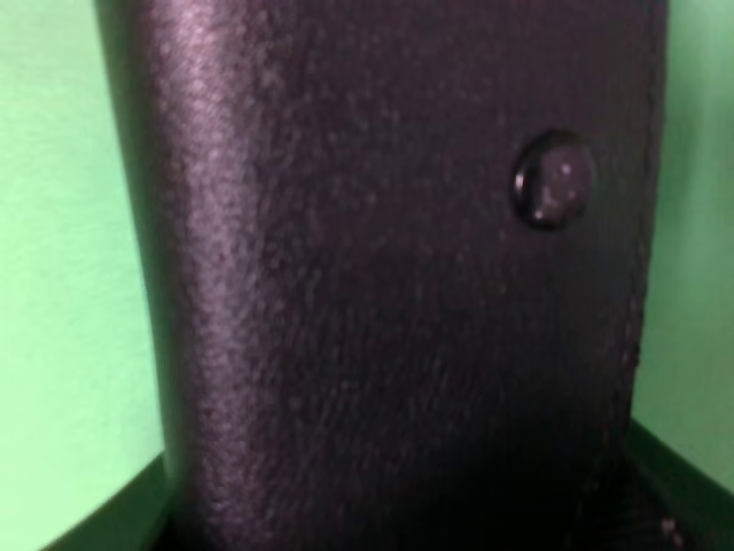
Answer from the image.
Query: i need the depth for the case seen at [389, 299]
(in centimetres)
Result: 6.8 centimetres.
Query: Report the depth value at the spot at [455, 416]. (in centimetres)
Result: Roughly 7.3 centimetres from the viewpoint.
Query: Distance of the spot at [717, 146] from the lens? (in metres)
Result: 0.128 metres.
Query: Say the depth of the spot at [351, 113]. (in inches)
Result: Around 2.5 inches.
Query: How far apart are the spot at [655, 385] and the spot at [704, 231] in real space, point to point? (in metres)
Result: I'd say 0.033 metres.
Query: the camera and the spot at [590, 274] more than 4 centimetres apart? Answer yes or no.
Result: Yes.
